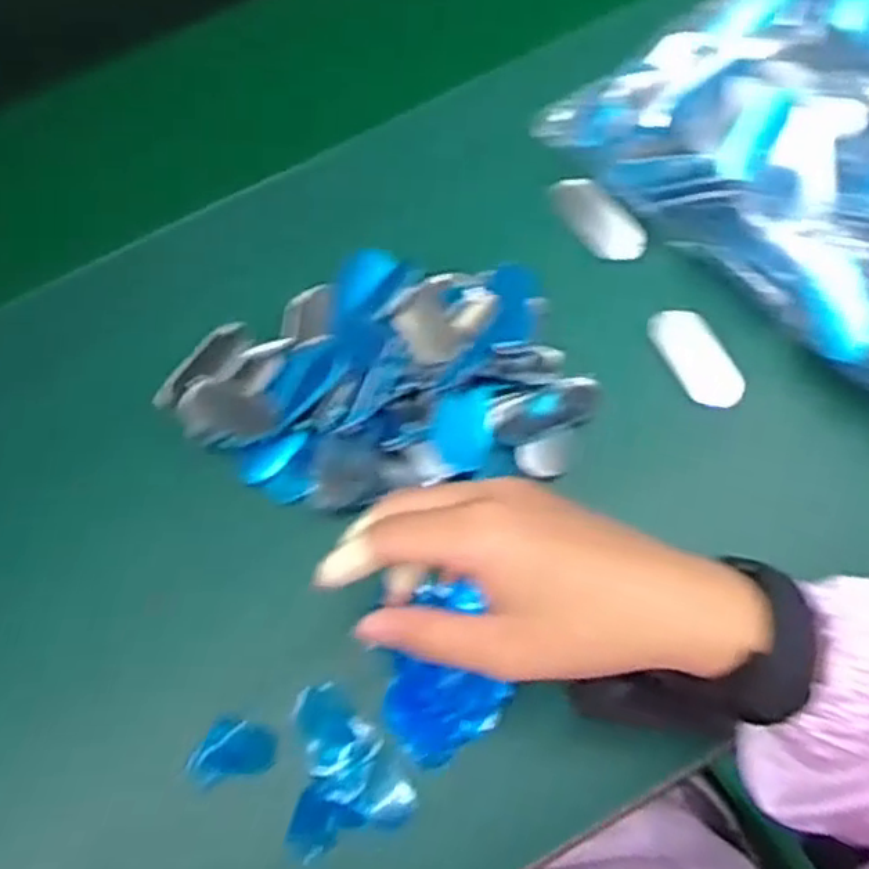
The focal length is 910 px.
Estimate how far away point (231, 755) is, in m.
0.43
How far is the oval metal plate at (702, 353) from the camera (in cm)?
49.0
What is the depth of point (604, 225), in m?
0.52
